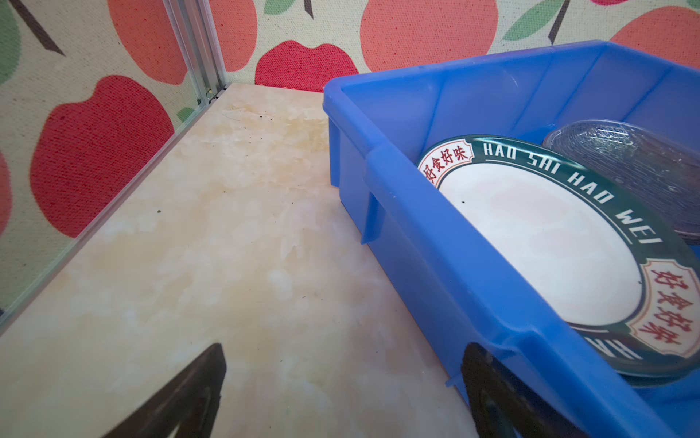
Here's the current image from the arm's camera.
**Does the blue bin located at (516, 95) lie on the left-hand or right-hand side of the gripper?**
Right

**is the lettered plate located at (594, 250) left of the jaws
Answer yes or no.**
No

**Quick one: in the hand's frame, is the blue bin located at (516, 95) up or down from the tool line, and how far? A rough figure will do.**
Up 8 cm

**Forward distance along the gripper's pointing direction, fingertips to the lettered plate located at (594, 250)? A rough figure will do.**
8 cm

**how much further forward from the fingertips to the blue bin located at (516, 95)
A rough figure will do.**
22 cm

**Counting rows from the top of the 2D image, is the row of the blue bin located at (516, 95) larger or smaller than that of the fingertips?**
Smaller

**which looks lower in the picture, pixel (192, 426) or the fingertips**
Pixel (192, 426)

